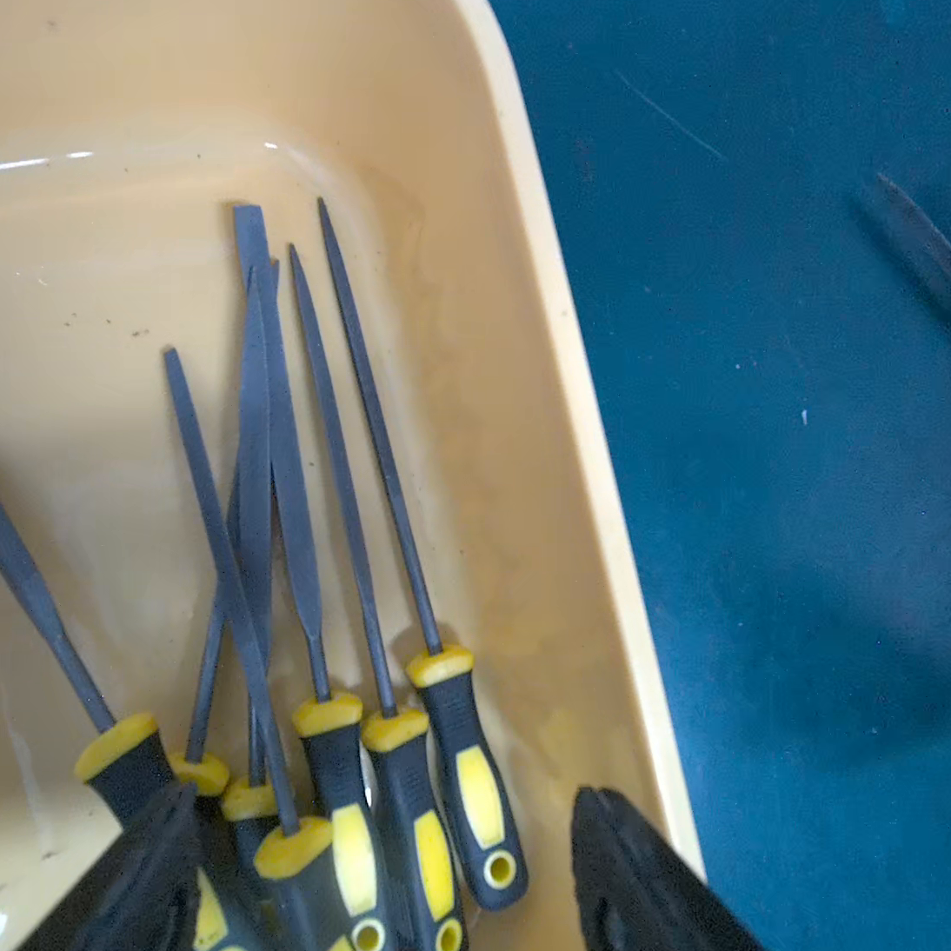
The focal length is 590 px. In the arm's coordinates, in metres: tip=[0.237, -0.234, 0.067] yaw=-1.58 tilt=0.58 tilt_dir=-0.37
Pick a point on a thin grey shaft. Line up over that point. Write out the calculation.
Thin grey shaft: at (335, 256)
Spot straight below the gripper: (354, 738)
Gap right in the picture ~ -0.004 m
Gap up in the picture ~ 0.113 m
Picture right, in the arm's axes = (cos(yaw), sin(yaw)) = (cos(-1.58), sin(-1.58)) = (-0.009, -1.000)
Picture up, in the arm's axes = (-sin(yaw), cos(yaw)) = (1.000, -0.009)
Move = gap right * picture right + gap up * picture up = -0.004 * (-0.009, -1.000) + 0.113 * (1.000, -0.009) = (0.113, 0.003) m
Target = tip + move = (0.237, -0.234) + (0.113, 0.003) = (0.350, -0.231) m
Length of the move = sqrt(0.113**2 + 0.003**2) = 0.113 m
Already lined up (within 0.02 m)? 0.113 >= 0.02, so no
